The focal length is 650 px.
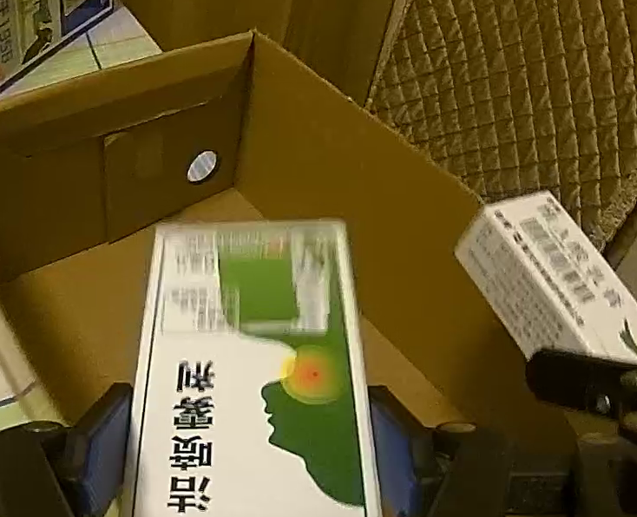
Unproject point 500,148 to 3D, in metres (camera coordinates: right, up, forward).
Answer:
(0.229, 0.135, 0.782)

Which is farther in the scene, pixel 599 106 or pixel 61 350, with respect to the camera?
pixel 599 106

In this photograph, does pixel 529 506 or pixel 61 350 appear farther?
pixel 61 350

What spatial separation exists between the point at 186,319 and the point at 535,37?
677 mm

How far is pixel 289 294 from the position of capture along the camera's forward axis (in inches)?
6.30

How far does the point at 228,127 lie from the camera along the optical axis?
42.2 centimetres

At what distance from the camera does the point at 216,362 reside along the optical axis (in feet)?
0.480

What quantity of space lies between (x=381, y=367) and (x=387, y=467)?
26.7 cm

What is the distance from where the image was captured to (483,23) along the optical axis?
2.471 feet

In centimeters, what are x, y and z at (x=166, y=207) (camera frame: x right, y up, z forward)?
(-10.2, 3.4, 42.8)

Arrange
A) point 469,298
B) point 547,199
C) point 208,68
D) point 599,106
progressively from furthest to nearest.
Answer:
point 599,106 > point 208,68 > point 469,298 > point 547,199

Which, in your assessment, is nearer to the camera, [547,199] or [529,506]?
[529,506]

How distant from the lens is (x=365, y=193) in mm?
369

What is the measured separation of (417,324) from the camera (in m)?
0.380

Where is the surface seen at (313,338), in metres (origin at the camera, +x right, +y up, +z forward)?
(-0.001, -0.019, 0.152)

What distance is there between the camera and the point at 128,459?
129 millimetres

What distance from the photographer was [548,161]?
728 mm

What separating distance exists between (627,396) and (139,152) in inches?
12.02

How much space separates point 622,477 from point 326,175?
0.316 metres

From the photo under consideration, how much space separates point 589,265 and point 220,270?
5.25 inches

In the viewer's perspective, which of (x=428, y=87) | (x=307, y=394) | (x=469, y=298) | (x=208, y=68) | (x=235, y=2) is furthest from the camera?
(x=428, y=87)

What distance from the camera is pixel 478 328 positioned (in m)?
0.341

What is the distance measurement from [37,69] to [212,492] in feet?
1.701
